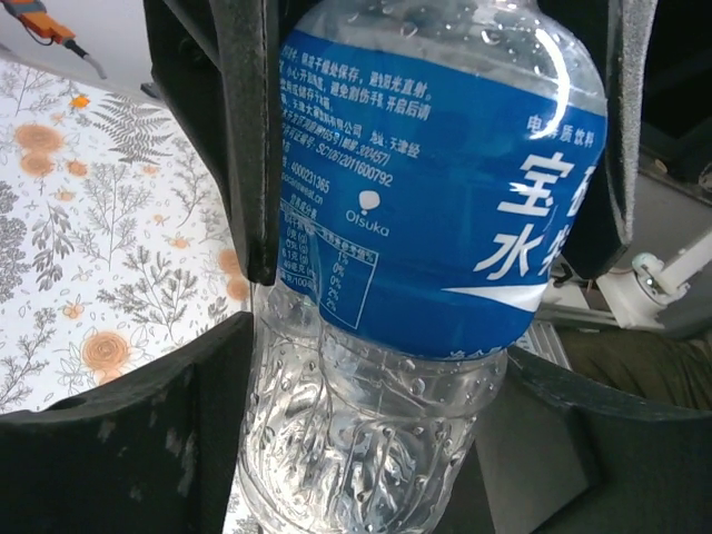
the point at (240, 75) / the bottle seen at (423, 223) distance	3.6 cm
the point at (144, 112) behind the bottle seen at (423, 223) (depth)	54.8 cm
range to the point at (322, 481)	9.7 cm
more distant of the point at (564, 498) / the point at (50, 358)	the point at (50, 358)
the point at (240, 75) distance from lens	6.6 cm
